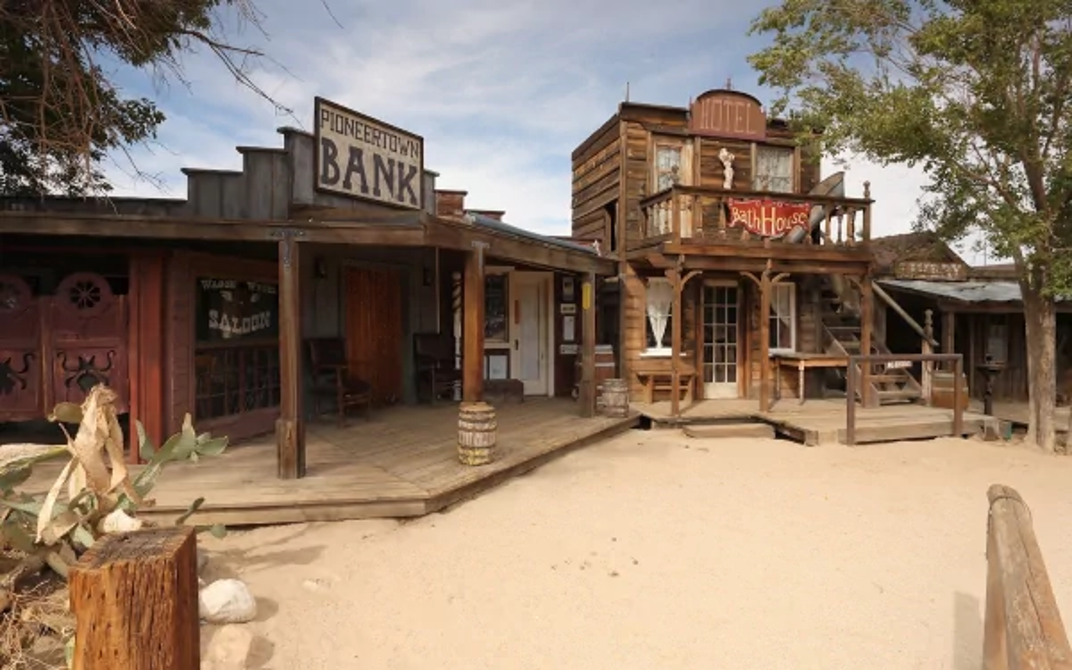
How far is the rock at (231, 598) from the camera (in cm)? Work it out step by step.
Endpoints: (198, 601), (256, 601)
Actual span: about 30.3 cm
Apparent span = 256 - 198 = 58 px
Focal length: about 600 px
Depth = focal length * actual span / apparent span = 600 * 30.3 / 58 = 313.4 cm
